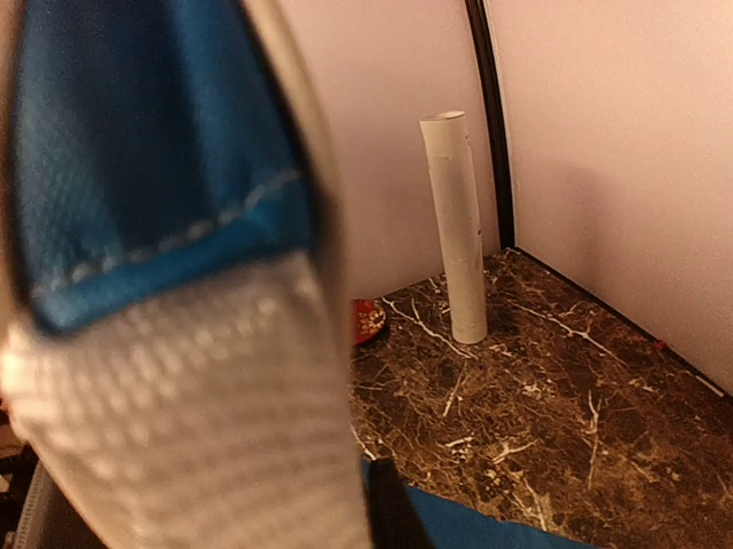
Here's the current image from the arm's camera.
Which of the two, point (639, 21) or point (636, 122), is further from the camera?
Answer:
Point (636, 122)
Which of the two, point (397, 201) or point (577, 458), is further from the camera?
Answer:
Point (397, 201)
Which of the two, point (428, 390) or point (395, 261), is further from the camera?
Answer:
Point (395, 261)
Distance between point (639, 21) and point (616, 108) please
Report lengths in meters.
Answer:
About 0.154 meters
